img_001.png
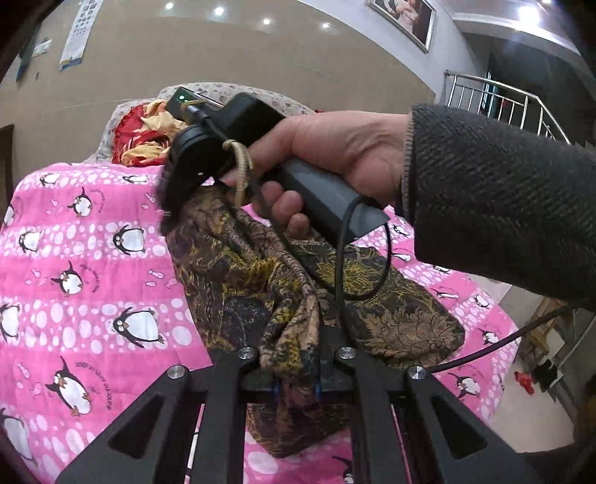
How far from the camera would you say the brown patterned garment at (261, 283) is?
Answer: 112 mm
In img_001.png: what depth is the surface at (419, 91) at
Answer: 1576 mm
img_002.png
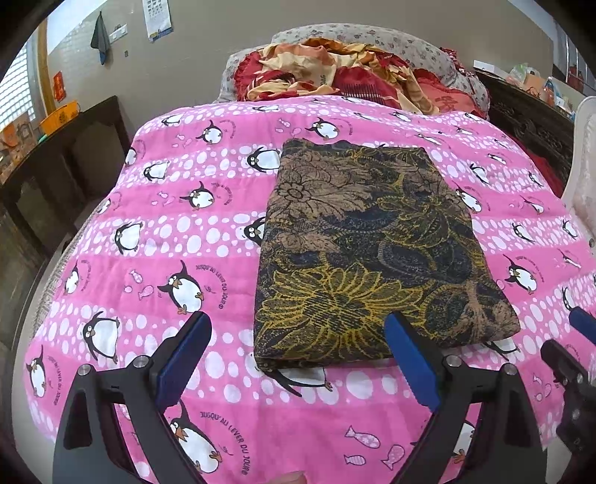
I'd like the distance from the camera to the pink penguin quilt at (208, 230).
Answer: 247 mm
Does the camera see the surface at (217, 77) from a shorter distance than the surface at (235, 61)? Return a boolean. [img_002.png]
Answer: False
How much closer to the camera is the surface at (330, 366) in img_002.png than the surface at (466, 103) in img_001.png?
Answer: 1446 mm
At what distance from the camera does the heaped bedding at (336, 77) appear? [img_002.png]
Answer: 633 mm
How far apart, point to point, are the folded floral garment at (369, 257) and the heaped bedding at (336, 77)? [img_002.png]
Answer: 767 mm
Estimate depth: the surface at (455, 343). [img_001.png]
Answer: 243 mm
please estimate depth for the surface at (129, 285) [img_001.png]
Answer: 214 mm
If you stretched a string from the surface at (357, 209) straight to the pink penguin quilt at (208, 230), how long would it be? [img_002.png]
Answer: 164 mm
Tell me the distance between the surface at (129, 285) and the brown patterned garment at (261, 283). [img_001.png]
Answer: 209 mm
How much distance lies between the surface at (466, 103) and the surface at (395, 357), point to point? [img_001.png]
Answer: 2786 mm
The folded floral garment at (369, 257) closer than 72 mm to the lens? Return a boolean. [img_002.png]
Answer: False
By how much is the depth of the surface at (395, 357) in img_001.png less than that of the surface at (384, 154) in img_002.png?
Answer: 56 mm
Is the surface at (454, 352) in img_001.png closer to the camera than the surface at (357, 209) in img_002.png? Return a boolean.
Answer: False
